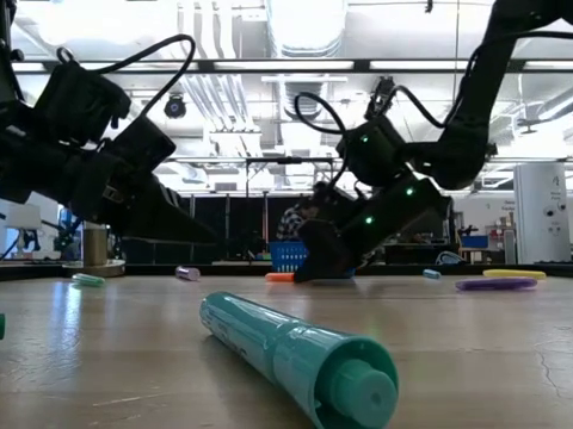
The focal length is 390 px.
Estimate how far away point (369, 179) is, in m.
0.49
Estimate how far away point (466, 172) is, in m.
0.43
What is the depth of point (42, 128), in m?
0.39
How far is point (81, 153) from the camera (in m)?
0.38
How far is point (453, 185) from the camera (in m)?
0.44
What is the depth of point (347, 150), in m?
0.49
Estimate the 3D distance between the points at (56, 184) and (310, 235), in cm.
25.6
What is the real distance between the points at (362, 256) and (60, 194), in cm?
32.9
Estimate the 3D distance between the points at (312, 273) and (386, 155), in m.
0.17
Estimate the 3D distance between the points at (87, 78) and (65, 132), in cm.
5.9
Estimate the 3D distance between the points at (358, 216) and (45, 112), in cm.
35.1
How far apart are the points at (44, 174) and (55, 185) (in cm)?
1.4
